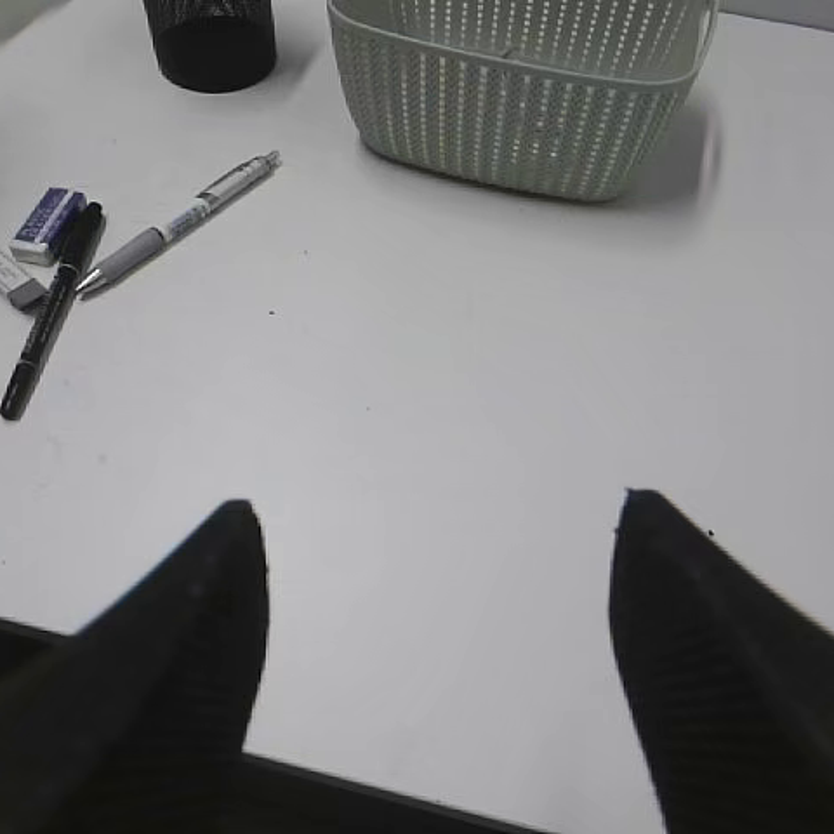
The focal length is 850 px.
gap between jaw tips and the basket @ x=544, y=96 (cm)?
36.0
Ignoring left-right and up-down, how far ahead of the fingers along the gripper's axis is the black pen @ x=89, y=225 (cm)?
35.4
Forward distance along the gripper's pointing direction, fingertips to the silver pen @ x=259, y=169 (cm)?
40.1
